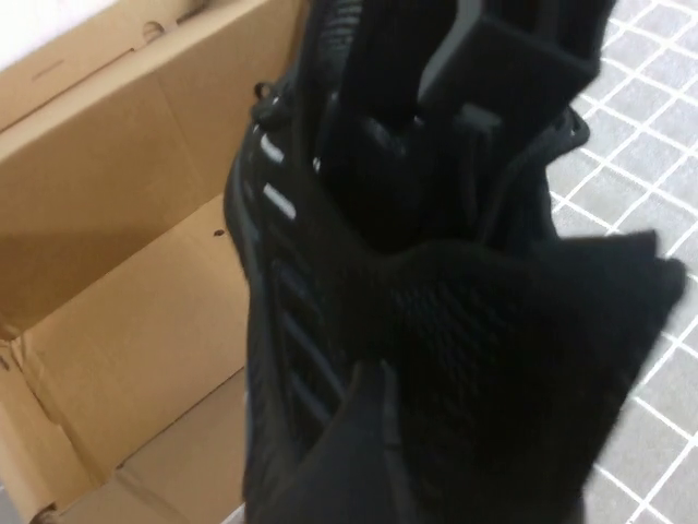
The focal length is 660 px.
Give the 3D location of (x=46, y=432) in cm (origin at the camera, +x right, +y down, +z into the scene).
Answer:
(-17.7, 9.3, 39.6)

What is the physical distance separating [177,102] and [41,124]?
0.086 metres

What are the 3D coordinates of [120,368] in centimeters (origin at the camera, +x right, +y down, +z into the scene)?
(-15.1, 6.1, 44.7)

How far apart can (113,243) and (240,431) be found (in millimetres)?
218

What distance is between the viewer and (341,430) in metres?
0.086

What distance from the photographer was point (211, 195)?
1.690 feet

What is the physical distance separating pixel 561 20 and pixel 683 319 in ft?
1.199

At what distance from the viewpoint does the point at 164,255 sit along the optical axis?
1.622 ft

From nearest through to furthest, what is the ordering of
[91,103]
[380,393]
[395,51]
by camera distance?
[380,393] → [395,51] → [91,103]

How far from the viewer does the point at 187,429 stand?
287 millimetres

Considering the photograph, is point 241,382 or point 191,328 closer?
point 241,382

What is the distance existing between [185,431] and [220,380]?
0.472 feet

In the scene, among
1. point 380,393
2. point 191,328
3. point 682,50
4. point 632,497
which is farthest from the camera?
point 682,50

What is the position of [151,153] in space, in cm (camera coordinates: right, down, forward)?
(-13.3, -8.5, 45.5)

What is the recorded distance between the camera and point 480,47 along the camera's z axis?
10.8 cm

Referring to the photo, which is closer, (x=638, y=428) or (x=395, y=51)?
(x=395, y=51)

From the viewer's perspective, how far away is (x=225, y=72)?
457mm

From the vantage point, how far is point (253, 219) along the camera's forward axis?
217 millimetres

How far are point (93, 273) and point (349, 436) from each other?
0.439 metres

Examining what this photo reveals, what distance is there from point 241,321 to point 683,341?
28.1 cm

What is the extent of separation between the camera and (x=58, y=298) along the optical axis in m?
0.474

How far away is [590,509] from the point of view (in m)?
0.360

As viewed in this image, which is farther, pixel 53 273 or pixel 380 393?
pixel 53 273
